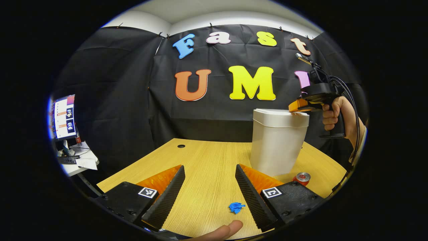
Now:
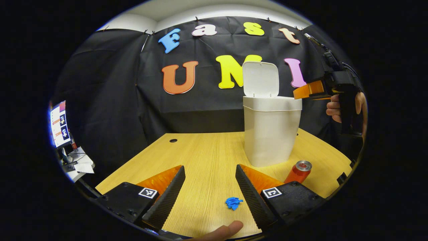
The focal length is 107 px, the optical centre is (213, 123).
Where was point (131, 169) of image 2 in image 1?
[137, 171]
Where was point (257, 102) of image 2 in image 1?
[267, 115]
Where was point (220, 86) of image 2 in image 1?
[231, 97]
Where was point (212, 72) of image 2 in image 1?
[224, 82]
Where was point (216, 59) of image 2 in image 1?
[229, 69]
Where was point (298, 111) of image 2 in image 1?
[304, 125]
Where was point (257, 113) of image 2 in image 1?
[265, 125]
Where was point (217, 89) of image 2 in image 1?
[228, 99]
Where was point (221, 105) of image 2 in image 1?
[231, 115]
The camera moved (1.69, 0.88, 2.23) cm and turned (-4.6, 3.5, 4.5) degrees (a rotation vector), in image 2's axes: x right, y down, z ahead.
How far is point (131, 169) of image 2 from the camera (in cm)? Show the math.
Same point in image 1: (137, 171)
Lens distortion: too large to triangulate
Depth ≈ 31.7 cm
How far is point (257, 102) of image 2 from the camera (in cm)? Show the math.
Same point in image 1: (267, 115)
Lens distortion: too large to triangulate
Depth ≈ 27.8 cm
